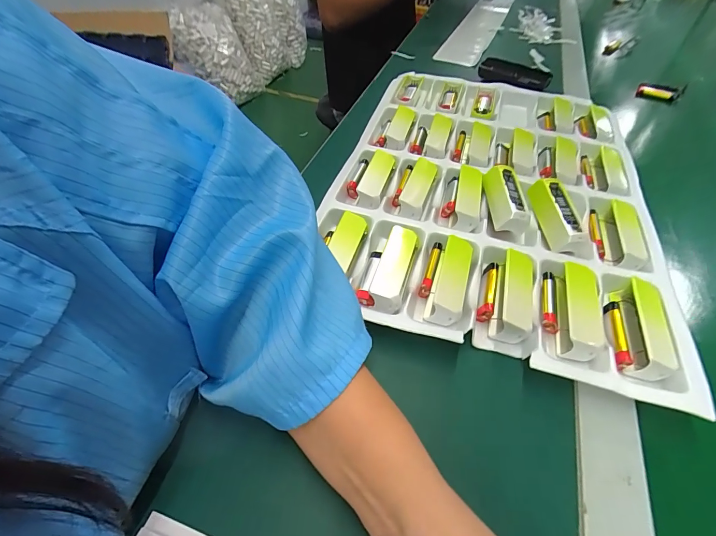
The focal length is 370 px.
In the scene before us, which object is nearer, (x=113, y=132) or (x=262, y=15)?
(x=113, y=132)

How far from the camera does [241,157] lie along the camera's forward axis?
0.706 ft

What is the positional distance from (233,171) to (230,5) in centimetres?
270.1

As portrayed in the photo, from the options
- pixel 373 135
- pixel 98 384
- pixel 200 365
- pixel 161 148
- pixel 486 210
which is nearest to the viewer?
pixel 98 384

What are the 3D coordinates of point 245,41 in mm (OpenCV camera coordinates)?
(-715, -1439, 2323)

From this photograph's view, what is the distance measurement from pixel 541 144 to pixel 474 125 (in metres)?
0.08

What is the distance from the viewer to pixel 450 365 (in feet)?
0.92

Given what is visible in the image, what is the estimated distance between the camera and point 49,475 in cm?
14.0

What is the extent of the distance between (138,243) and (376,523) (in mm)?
181

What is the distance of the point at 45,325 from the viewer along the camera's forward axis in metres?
0.14

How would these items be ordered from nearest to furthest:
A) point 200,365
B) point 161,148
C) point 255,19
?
1. point 161,148
2. point 200,365
3. point 255,19

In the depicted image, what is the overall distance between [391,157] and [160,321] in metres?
0.30

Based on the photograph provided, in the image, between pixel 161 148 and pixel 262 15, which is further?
pixel 262 15

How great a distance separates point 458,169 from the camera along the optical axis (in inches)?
16.07

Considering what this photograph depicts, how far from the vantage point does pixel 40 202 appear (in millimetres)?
140

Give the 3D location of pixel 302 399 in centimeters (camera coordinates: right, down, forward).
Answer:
(-3.0, 7.2, 19.9)

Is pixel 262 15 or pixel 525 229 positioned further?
pixel 262 15

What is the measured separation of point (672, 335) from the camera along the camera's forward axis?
0.27 meters

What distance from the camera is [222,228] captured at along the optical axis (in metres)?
0.21

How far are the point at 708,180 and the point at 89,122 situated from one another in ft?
3.55

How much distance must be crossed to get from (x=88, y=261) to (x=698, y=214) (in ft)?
3.46

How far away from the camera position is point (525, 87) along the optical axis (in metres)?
0.54

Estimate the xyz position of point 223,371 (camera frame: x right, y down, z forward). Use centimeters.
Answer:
(-9.0, 7.0, 24.6)
